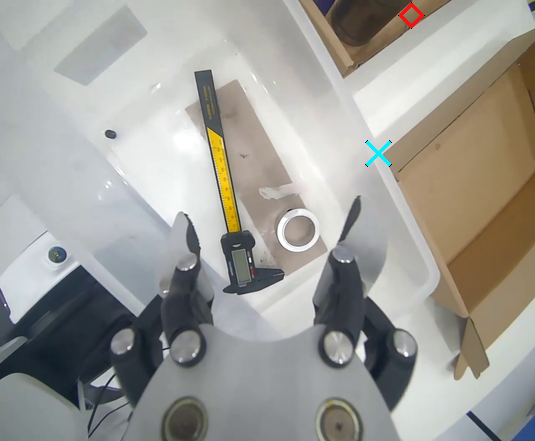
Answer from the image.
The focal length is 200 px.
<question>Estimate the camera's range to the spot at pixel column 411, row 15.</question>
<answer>202 millimeters</answer>
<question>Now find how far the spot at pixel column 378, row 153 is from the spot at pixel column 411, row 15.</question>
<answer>218 millimeters</answer>
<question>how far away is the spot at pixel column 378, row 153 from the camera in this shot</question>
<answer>130 millimeters</answer>
